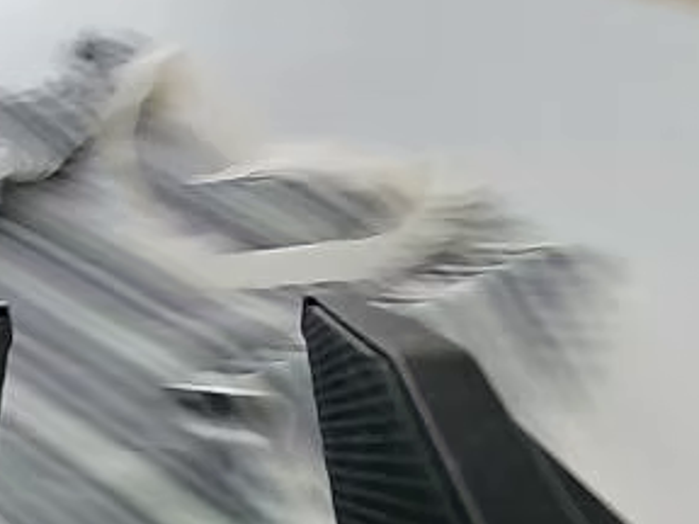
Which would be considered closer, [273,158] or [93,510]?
[93,510]

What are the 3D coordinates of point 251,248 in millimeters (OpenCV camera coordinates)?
(-33, -4, 246)

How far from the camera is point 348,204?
10.38 inches

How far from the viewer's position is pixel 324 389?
97mm

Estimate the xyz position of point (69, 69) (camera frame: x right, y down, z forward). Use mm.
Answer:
(-119, -83, 298)

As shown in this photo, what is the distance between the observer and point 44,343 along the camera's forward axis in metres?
0.21

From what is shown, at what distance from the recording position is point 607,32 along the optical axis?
36.3 cm

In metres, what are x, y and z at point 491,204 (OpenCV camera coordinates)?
(0.048, -0.020, 0.275)

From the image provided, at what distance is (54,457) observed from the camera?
0.622 ft

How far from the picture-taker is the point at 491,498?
2.58 inches

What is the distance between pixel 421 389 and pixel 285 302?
160 mm

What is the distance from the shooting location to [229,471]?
0.19 metres

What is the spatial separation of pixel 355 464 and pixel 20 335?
6.34 inches

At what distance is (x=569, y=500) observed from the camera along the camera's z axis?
0.07m

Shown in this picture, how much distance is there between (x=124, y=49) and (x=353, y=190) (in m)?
0.13

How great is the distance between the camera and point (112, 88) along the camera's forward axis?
0.29 m

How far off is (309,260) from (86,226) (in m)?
0.08

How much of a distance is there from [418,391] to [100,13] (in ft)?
1.04
